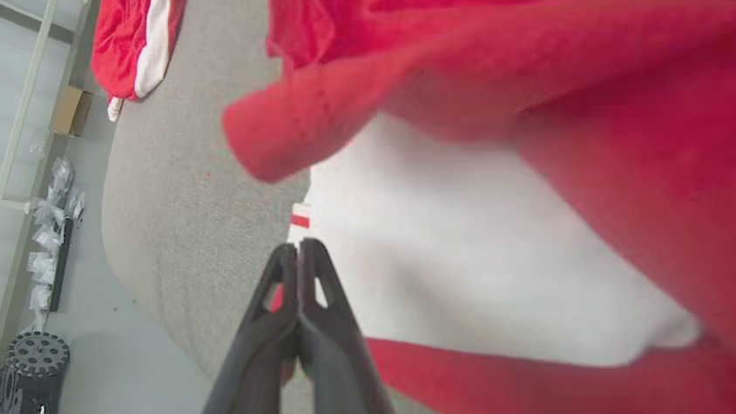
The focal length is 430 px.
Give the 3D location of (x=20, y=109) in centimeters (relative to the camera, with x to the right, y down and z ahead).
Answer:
(-146.3, -40.8, 156.6)

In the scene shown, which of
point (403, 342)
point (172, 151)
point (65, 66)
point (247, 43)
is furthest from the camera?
point (65, 66)

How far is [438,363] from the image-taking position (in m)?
0.129

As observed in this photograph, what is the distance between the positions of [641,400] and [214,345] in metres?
0.189

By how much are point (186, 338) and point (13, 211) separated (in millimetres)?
2069

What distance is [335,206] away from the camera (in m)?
0.143

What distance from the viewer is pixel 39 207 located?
67.57 inches

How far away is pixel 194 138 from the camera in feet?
0.876

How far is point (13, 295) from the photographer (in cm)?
178.3

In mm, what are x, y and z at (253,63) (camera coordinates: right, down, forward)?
(-62, -79, 224)

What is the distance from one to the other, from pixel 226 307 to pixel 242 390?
0.169m

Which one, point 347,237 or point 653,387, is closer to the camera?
point 653,387

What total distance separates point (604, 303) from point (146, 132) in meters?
0.344

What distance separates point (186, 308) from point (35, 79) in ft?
6.292

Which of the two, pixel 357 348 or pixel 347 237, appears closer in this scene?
pixel 357 348

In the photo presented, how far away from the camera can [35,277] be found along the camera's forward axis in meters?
1.789

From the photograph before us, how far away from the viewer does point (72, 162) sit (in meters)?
1.745

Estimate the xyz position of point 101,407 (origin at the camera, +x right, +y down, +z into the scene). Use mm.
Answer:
(-892, 683, 1351)

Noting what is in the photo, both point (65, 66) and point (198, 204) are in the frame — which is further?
point (65, 66)

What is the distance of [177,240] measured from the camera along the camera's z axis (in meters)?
0.267

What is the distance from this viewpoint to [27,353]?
1555 millimetres

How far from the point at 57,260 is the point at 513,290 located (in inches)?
87.92

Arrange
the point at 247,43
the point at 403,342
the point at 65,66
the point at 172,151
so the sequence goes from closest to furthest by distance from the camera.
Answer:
the point at 403,342 → the point at 247,43 → the point at 172,151 → the point at 65,66
